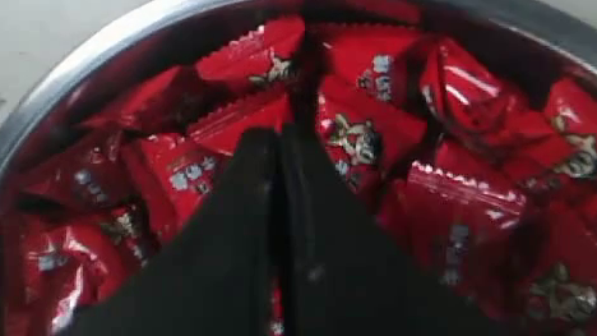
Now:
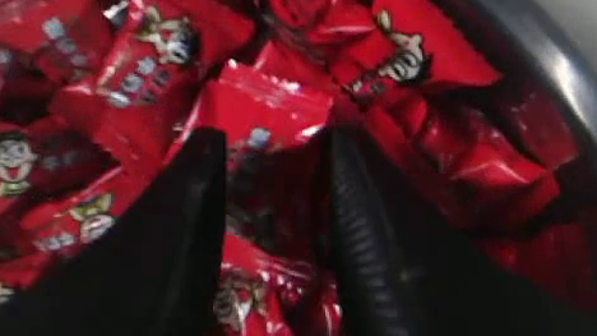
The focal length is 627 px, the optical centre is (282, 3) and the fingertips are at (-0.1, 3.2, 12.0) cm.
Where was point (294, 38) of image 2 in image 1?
[476, 142]
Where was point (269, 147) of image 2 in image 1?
[469, 241]
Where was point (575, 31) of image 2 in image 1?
out of view
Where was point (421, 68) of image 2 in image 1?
[595, 165]
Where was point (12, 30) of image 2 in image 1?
[220, 140]
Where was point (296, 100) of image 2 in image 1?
[487, 197]
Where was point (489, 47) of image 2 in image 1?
out of view
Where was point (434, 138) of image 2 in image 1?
out of view
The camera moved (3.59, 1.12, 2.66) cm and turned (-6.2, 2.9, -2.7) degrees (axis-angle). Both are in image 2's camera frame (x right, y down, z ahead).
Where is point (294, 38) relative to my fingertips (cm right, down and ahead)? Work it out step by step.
In image 1: (476, 142)
Lens distortion: small
Without the rotation = (476, 142) rotated by (6.2, -2.9, 2.7) degrees = (434, 79)
Shift in x = 434 - 294 = 140 px
Pixels from centre = 434 - 282 = 152 px
Depth = (focal length * move right - pixels from centre * move ahead) / shift = (627 * 3.59 - 152 * 2.66) / 140 = (2250.93 - 404.32) / 140 = 1846.61 / 140 = 13.2 cm
Right of the camera = (x - centre x) * depth / focal length = (294 - 282) * 13.2 / 627 = 0.3 cm
Down from the camera = (y - centre y) * depth / focal length = (38 - 3) * 13.2 / 627 = 0.7 cm
Offset = (right, down, depth) - fingertips = (0.3, 0.7, 13.2) - (-0.1, 3.2, 12.0) = (0.4, -2.5, 1.2) cm
Between the fingers? no
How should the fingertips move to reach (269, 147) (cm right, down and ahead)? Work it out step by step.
In image 1: (469, 241)
Lens distortion: small
Without the rotation = (469, 241) rotated by (6.2, -2.9, 2.7) degrees = (420, 171)
Shift in x = 420 - 269 = 151 px
Pixels from centre = 420 - 282 = 138 px
Depth = (focal length * move right - pixels from centre * move ahead) / shift = (627 * 3.59 - 138 * 2.66) / 151 = (2250.93 - 367.08) / 151 = 1883.85 / 151 = 12.5 cm
Right of the camera = (x - centre x) * depth / focal length = (269 - 282) * 12.5 / 627 = -0.3 cm
Down from the camera = (y - centre y) * depth / focal length = (147 - 3) * 12.5 / 627 = 2.9 cm
Offset = (right, down, depth) - fingertips = (-0.3, 2.9, 12.5) - (-0.1, 3.2, 12.0) = (-0.2, -0.3, 0.5) cm
Between the fingers? maybe
